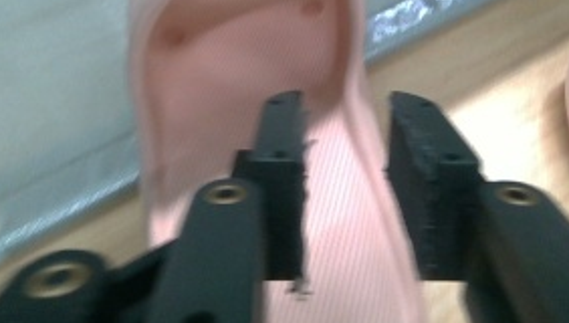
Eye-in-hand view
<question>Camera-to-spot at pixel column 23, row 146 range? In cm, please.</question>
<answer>21.4</answer>
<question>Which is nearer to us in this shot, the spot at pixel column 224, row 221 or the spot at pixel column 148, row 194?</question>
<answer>spot at pixel column 224, row 221</answer>
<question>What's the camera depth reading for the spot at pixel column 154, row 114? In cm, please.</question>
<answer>16.9</answer>
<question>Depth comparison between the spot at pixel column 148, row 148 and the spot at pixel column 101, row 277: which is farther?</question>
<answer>spot at pixel column 148, row 148</answer>
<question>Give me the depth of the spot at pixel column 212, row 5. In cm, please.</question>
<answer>19.3</answer>
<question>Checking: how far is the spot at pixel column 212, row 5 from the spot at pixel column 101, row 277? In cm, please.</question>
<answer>15.4</answer>
